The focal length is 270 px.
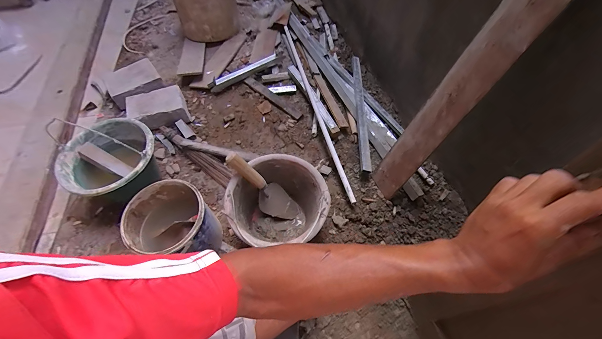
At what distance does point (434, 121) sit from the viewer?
0.623 metres

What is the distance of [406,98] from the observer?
0.936 meters

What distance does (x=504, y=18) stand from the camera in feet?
1.572

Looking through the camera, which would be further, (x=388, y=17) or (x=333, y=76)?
(x=333, y=76)

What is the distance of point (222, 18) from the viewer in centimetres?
121.1

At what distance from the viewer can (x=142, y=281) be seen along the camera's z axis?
217mm

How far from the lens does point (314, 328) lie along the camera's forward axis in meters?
0.608

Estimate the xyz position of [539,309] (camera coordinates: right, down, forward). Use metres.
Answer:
(0.302, 0.178, 0.340)

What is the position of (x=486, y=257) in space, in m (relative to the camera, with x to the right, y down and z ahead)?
(0.171, 0.081, 0.247)

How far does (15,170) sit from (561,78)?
1457mm

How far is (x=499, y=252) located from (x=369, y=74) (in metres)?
1.000

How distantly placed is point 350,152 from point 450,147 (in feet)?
0.982

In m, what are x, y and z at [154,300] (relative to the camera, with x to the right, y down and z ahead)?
(-0.116, 0.104, 0.213)

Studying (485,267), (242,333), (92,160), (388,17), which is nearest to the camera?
(485,267)

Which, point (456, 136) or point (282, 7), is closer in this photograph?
point (456, 136)

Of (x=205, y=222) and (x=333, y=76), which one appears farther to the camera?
(x=333, y=76)

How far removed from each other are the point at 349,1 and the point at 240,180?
1.003 metres

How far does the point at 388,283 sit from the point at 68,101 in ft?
4.013

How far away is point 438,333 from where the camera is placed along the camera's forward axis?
57.8cm

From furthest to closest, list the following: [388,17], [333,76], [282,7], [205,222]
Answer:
[282,7] > [333,76] > [388,17] > [205,222]

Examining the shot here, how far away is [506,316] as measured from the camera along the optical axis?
0.396m

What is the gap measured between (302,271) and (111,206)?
82.9cm

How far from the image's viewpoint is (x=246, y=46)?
120.9 centimetres
